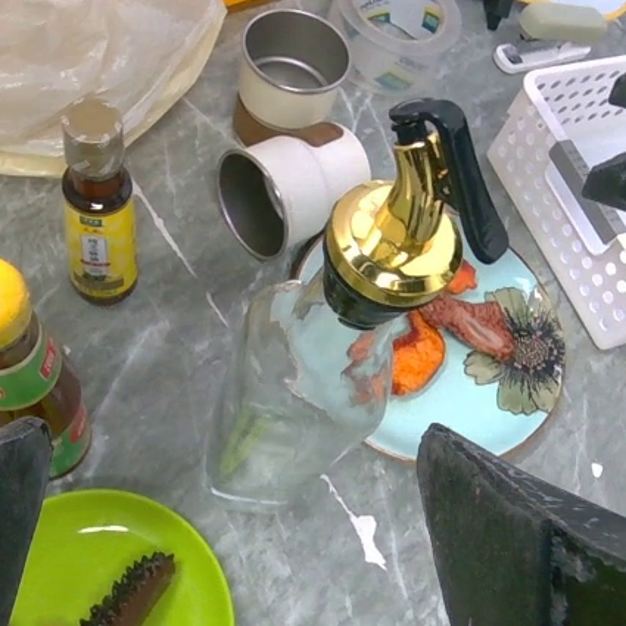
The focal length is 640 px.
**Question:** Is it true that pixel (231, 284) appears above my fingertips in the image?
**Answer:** yes

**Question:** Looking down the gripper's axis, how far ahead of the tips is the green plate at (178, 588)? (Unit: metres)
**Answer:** roughly 0.044 meters

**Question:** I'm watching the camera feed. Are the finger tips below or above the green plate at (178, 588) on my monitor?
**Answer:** above

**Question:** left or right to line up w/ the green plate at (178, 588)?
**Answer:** left

